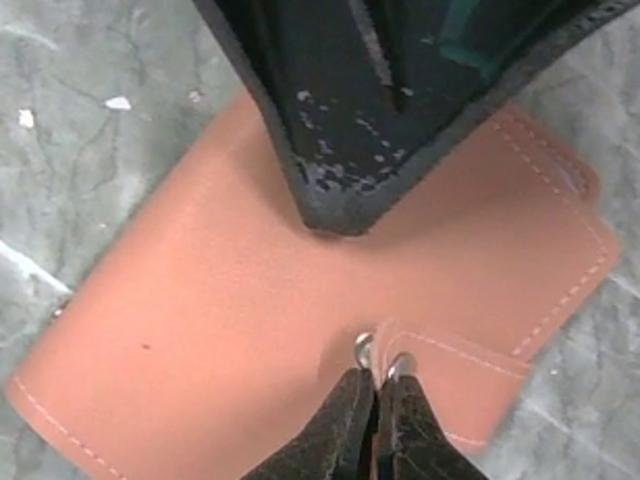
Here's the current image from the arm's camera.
Question: What is the depth value of the spot at (508,165)?
Answer: The depth of the spot at (508,165) is 16.1 centimetres.

Question: Find the depth of the spot at (339,254).
Answer: The photo places the spot at (339,254) at a depth of 15.8 centimetres.

Question: Can you tell how far the spot at (40,350) is from the camera?
Answer: Looking through the camera, the spot at (40,350) is about 15.8 centimetres away.

Question: Tell me the distance from the viewpoint to the spot at (370,260).
Answer: Along the camera's viewing axis, the spot at (370,260) is 15.9 centimetres out.

